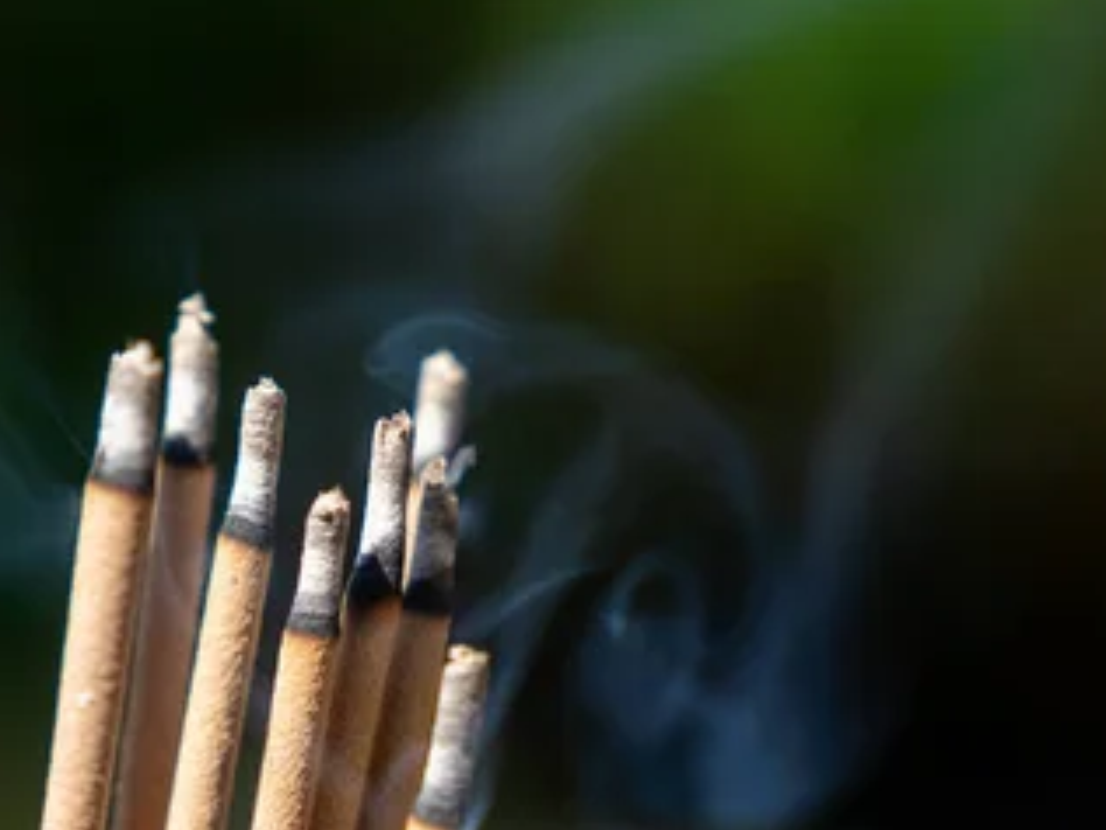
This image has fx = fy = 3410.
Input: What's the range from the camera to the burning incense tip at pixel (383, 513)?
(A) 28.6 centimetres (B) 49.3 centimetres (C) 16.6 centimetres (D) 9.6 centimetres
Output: (C)
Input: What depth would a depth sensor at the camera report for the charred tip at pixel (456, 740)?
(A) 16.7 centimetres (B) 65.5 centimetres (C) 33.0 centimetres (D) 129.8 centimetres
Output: (A)
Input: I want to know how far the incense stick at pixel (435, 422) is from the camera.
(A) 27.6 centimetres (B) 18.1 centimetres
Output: (B)
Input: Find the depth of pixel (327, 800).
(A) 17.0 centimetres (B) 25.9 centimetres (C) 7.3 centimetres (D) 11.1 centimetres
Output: (A)
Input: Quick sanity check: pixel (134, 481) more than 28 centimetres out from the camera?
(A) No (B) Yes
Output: (A)
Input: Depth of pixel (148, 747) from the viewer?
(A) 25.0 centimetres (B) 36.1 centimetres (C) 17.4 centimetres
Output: (C)
